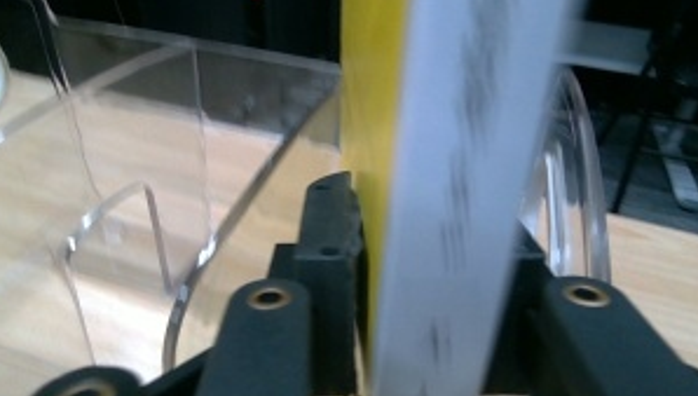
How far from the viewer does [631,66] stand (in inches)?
65.23

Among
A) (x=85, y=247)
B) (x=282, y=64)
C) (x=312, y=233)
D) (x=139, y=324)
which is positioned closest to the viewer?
(x=312, y=233)

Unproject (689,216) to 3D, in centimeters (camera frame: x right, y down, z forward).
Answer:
(103.1, 5.6, 152.7)

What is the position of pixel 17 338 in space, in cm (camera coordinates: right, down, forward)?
(-15.7, 6.7, 24.4)

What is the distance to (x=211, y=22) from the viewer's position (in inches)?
56.03

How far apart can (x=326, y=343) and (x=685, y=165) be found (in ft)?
6.612

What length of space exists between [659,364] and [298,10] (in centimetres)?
159.6

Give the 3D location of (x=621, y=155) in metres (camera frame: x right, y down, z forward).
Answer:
(0.962, -0.149, 1.778)

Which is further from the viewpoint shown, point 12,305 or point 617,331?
point 12,305

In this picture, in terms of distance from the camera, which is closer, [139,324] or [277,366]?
[277,366]

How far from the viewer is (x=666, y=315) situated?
0.283 meters

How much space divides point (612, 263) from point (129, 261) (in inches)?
11.31

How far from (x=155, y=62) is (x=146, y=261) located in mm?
117

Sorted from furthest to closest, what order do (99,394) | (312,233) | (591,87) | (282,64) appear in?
(591,87)
(282,64)
(312,233)
(99,394)

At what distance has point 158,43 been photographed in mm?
228

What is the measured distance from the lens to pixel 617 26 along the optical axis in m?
1.760

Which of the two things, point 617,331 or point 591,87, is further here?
point 591,87

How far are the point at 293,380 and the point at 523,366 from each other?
4.1cm

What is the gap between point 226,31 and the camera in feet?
4.743

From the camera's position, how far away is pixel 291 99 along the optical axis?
0.746 feet

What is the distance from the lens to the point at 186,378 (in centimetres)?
6.7

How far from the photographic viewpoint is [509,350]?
3.13 inches

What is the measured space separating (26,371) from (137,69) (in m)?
0.145
